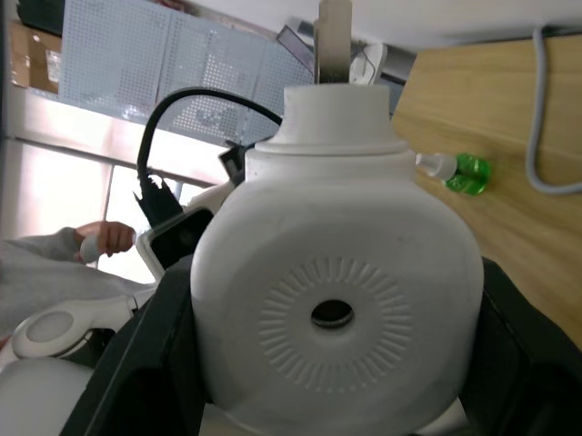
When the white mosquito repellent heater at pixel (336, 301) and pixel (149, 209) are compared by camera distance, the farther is pixel (149, 209).
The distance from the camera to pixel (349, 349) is 3 inches.
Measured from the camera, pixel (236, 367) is 3 inches away.
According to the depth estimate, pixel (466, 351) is 3 inches from the camera.
